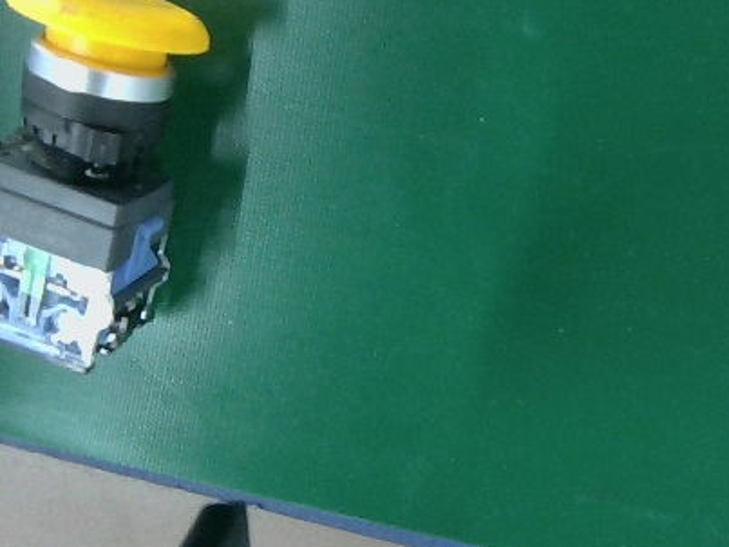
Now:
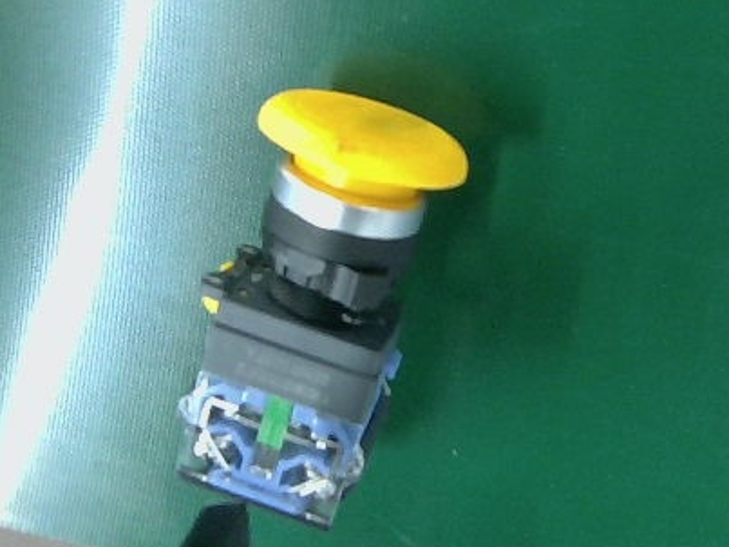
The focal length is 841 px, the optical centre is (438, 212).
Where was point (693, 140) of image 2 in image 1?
[711, 86]
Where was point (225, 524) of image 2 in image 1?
on the gripper
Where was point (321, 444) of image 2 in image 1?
moved
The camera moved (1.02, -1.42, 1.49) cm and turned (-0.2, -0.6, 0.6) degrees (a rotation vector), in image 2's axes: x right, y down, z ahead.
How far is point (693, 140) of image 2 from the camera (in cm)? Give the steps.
Same point in image 1: (711, 86)
Lens distortion: small
With the camera's turn undone = (711, 86) rotated by (0.2, 0.6, -0.6) degrees = (720, 80)
Disparity in y = 80 − 140 = -60 px
Pixels from centre = 80 − 212 = -132 px
Depth = (focal length × move down − pixels from centre × move ahead) / disparity = (841 × (-1.42) − (-132) × 1.49) / (-60) = (-1194.22 − (-196.68)) / (-60) = -997.54 / (-60) = 16.6 cm
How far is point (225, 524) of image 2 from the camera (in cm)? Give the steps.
Same point in image 1: it moves with the camera, so can't triangulate
Depth by eye ≈ 13.6 cm
